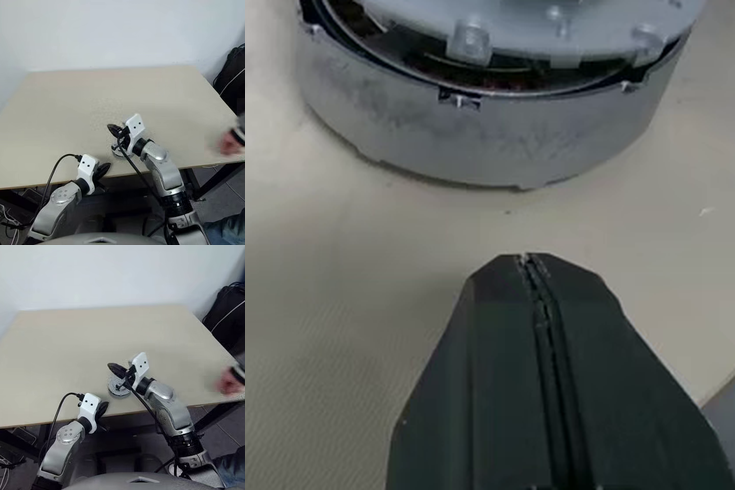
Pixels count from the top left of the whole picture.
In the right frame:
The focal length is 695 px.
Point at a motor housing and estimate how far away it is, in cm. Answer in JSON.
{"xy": [467, 130], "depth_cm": 13.9}
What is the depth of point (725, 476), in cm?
6.2
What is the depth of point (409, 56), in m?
0.135
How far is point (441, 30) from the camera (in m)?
0.127
